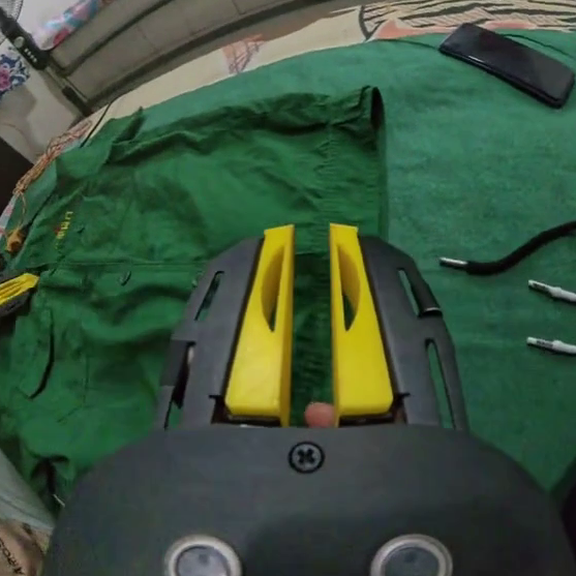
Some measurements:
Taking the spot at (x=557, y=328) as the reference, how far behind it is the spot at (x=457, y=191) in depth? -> 6.2 cm
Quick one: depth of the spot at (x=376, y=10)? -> 39.1 cm
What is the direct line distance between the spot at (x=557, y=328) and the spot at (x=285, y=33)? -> 70.0 cm
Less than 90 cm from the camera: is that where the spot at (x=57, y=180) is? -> yes
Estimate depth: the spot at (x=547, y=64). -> 19.9 cm
